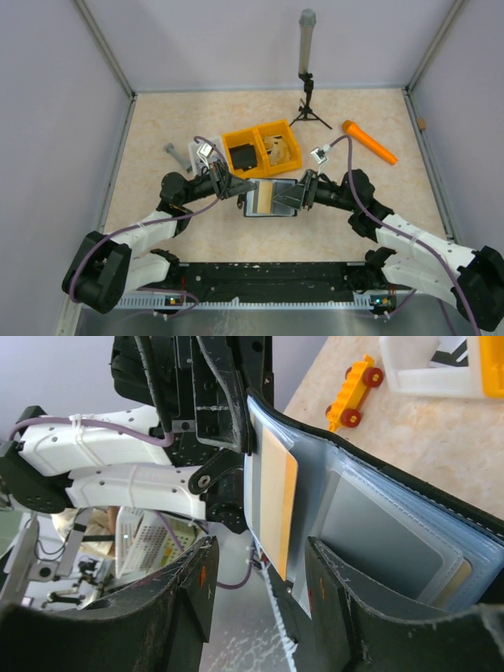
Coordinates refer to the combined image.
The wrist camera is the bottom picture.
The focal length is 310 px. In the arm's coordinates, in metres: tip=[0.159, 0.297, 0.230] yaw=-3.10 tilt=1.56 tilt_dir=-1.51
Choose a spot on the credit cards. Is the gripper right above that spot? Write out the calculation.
Credit cards: pixel (280, 494)
Where the gripper would land: (487, 623)
Error right in the picture: about 0.014 m (measured parallel to the ground, though from here the point appears left of the landing spot)
Error up in the picture: about 0.021 m
Picture right, in the arm's axes = (cos(yaw), sin(yaw)) = (cos(-3.10), sin(-3.10)) = (-0.999, -0.042)
Picture up, in the arm's axes = (-sin(yaw), cos(yaw)) = (0.042, -0.999)
Move = error right * picture right + error up * picture up = 0.014 * (-0.999, -0.042) + 0.021 * (0.042, -0.999) = (-0.013, -0.022) m
Goal = tip + move = (0.159, 0.297) + (-0.013, -0.022) = (0.146, 0.275) m
Length of the move = sqrt((-0.013)^2 + (-0.022)^2) = 0.026 m
Lined up (within 0.02 m)? 0.026 >= 0.02, so no
